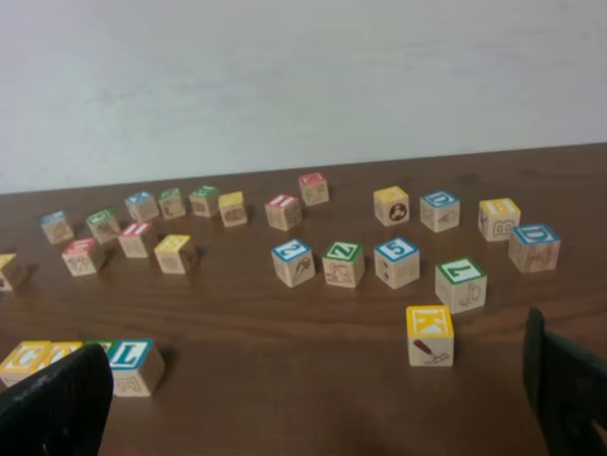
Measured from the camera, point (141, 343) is 314 mm away.
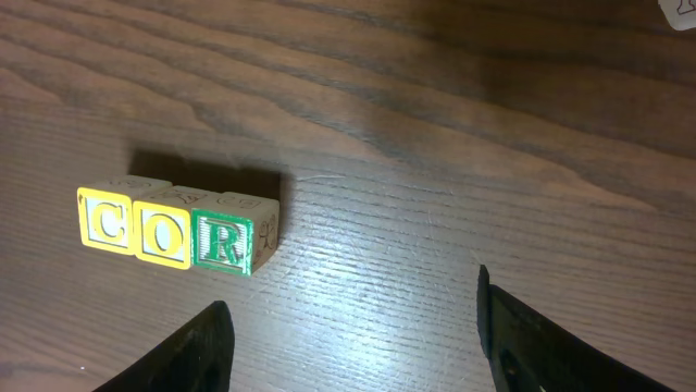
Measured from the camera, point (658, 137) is 138 mm away.
